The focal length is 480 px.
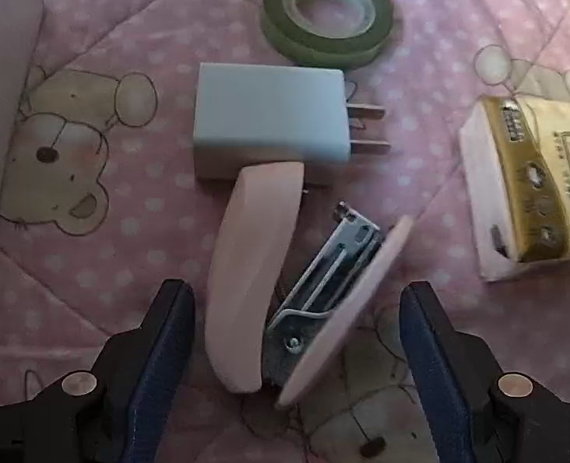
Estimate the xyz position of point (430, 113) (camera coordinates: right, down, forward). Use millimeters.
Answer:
(50, -39, 155)

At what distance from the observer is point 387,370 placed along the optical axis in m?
0.127

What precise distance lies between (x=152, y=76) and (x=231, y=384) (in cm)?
9.9

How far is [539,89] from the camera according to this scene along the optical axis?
16.7cm

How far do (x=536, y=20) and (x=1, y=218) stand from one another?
0.225 meters

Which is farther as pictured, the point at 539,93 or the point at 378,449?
the point at 539,93

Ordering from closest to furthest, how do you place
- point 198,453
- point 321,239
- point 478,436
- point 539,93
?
point 478,436 < point 198,453 < point 321,239 < point 539,93

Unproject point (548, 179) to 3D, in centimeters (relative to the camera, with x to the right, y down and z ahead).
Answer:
(7.6, -1.3, 12.4)

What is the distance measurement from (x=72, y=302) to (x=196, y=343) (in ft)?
0.119

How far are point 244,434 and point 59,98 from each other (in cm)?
11.7

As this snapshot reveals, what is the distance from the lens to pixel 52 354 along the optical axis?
0.385ft

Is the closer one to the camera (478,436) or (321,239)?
(478,436)

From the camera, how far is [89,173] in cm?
13.5

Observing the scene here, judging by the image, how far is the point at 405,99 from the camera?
0.156 m

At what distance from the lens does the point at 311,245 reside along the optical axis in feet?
0.446

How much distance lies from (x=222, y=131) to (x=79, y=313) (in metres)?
0.063

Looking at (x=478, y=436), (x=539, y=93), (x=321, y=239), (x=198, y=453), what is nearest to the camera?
(x=478, y=436)

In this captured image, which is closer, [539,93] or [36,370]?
[36,370]

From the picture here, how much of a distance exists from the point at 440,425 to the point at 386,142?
0.093 metres

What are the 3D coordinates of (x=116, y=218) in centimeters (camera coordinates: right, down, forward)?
(-4.8, -0.3, 13.2)

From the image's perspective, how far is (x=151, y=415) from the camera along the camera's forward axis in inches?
3.26

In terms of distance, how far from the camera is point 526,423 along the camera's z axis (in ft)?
0.223

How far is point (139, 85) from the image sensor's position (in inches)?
5.74
